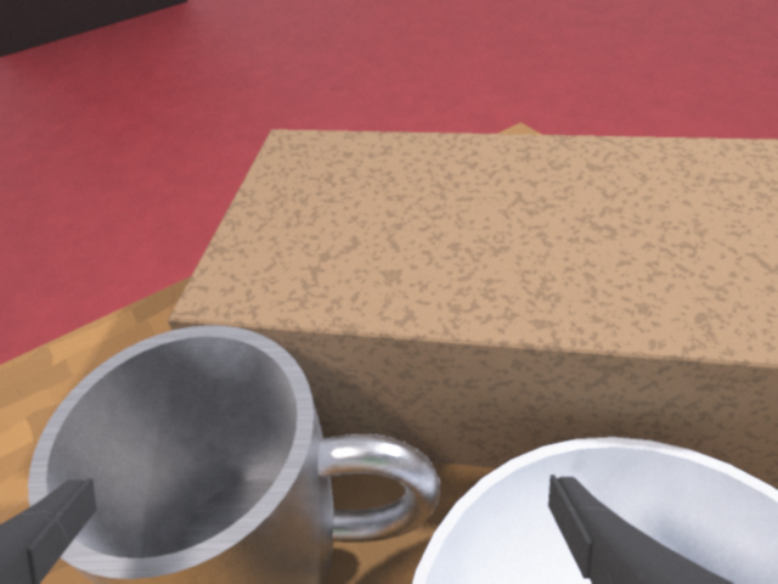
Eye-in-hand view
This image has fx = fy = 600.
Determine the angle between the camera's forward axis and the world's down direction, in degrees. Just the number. 44
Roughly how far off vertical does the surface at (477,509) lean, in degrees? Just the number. 10
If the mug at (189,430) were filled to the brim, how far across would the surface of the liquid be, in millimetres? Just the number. 62
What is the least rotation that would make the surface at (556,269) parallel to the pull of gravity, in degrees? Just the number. 90
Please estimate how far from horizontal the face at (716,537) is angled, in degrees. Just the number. 57
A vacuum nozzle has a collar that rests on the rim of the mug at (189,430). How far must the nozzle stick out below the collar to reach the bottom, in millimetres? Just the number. 76
